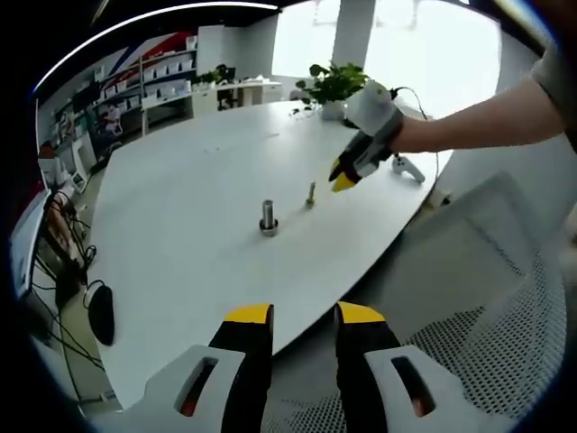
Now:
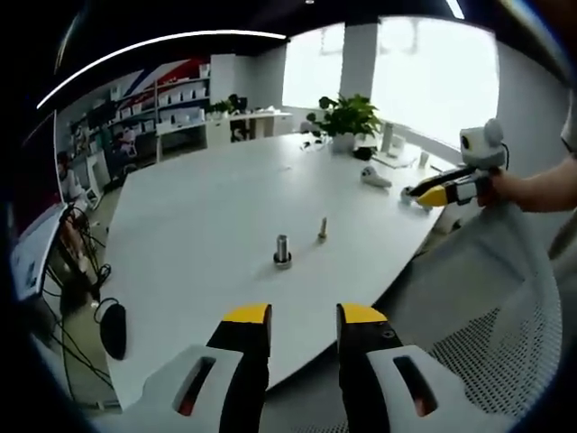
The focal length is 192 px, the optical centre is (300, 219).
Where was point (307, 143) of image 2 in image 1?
[296, 110]
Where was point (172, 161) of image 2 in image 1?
[158, 134]
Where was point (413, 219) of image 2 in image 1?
[405, 189]
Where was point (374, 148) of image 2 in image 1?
hidden
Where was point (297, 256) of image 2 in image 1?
[284, 223]
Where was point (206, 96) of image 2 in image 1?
[193, 68]
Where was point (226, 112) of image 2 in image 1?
[213, 82]
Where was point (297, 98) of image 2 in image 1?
[286, 67]
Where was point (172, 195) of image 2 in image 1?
[157, 167]
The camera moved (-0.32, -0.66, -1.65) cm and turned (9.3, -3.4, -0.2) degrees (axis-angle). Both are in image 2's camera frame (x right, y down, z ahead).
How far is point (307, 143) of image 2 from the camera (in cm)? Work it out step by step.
In image 1: (296, 110)
Lens distortion: too large to triangulate
Estimated depth ≈ 95.3 cm
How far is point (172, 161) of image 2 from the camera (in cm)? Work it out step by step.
In image 1: (158, 134)
Lens distortion: too large to triangulate
Estimated depth ≈ 87.4 cm
